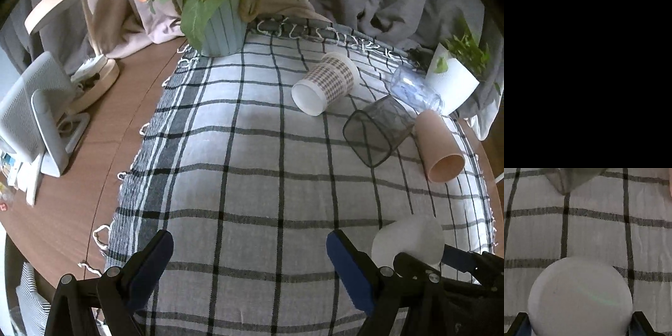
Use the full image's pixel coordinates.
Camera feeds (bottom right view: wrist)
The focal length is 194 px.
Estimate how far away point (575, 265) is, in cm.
11.0
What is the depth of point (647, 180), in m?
0.187
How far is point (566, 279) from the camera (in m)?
0.106
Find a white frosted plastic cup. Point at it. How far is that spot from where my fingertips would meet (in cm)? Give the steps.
Where the fingertips would meet: pixel (581, 318), depth ~ 12.9 cm
White frosted plastic cup: pixel (580, 307), depth ~ 10.1 cm
Ahead = object depth - fingertip depth = 10.1 - 12.9 = -2.8 cm
Right of the fingertips ~ -0.1 cm
Down from the fingertips ~ -1.4 cm
Distance = sqrt(ahead**2 + right**2 + down**2) = sqrt((-2.8)**2 + (-0.1)**2 + (-1.4)**2) = 3.1 cm
